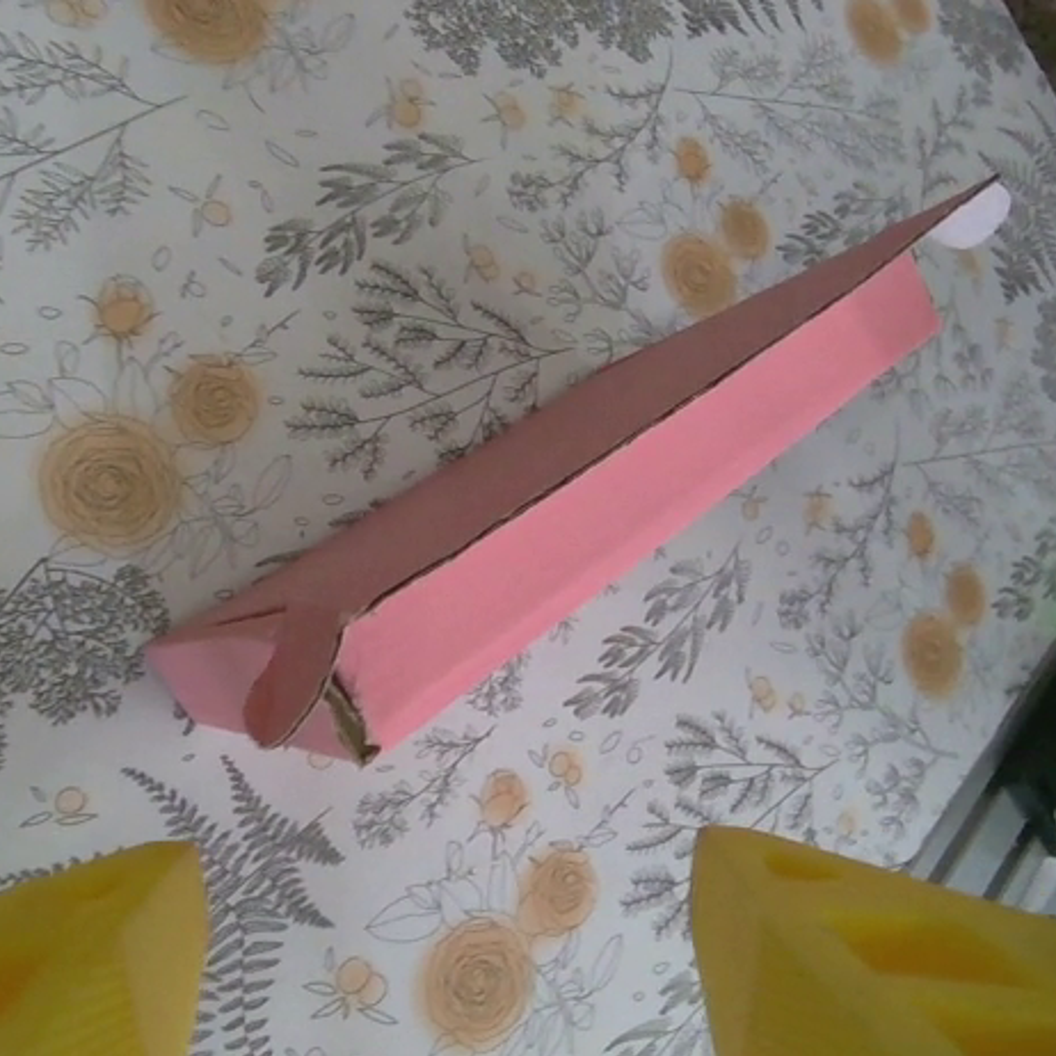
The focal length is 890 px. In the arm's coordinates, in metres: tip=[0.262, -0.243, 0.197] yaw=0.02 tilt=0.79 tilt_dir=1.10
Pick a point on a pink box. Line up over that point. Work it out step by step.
Pink box: at (446, 595)
Spot straight below the gripper: (167, 804)
Gap right in the picture ~ 0.025 m
Gap up in the picture ~ 0.041 m
Picture right, in the arm's axes = (cos(yaw), sin(yaw)) = (cos(0.02), sin(0.02)) = (1.000, 0.020)
Picture up, in the arm's axes = (-sin(yaw), cos(yaw)) = (-0.020, 1.000)
Move = gap right * picture right + gap up * picture up = 0.025 * (1.000, 0.020) + 0.041 * (-0.020, 1.000) = (0.024, 0.042) m
Target = tip + move = (0.262, -0.243) + (0.024, 0.042) = (0.286, -0.201) m
Length of the move = sqrt(0.024**2 + 0.042**2) = 0.048 m
Lined up already (within 0.02 m)? 0.048 >= 0.02, so no
